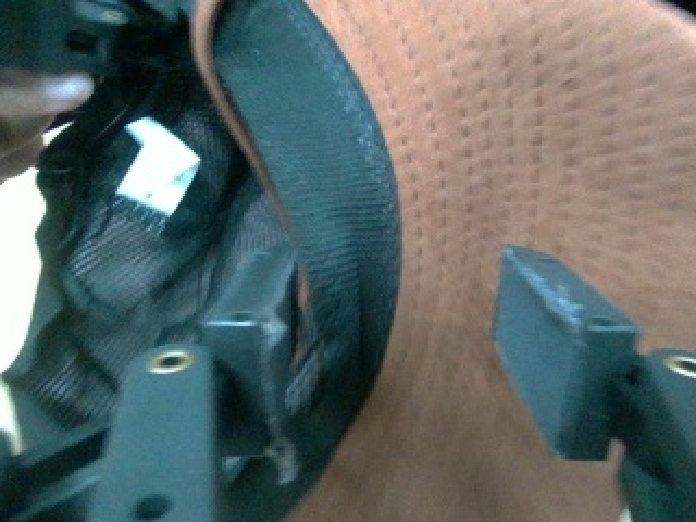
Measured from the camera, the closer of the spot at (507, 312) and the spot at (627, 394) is the spot at (627, 394).
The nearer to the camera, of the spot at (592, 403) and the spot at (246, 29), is the spot at (592, 403).
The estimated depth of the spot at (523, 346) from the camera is 9 cm.
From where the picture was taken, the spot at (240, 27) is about 16 cm away.
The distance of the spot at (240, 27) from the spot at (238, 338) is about 12 cm.
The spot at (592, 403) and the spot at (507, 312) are 3 cm apart.
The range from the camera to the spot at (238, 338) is 7 cm.
